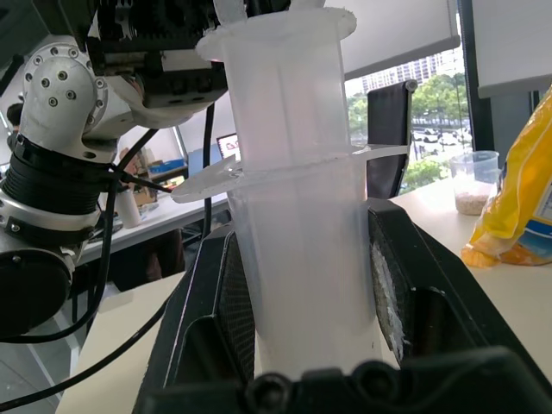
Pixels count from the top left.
Input: Is the separation between the point at (191, 102) and the camera under 8 in?
Output: Yep
Input: Please tell me the depth of the point at (129, 67) as seen from the camera. (in inches)
Output: About 4.7 in
Input: Determine whether the point at (38, 254) or the point at (385, 313) is closer to the camera.
Output: The point at (385, 313)
Input: Between the point at (385, 313) and the point at (129, 67), how far is it? (in inches)
Output: About 4.5 in
Input: Tell me the distance from the camera to the point at (59, 243). (in inches)
Output: About 9.2 in
Input: Guess how far the point at (299, 321) is from the lens. (in inches)
Output: About 3.3 in
Input: What's the z-distance of the point at (37, 177) from the camera? (in inches)
Output: About 8.4 in
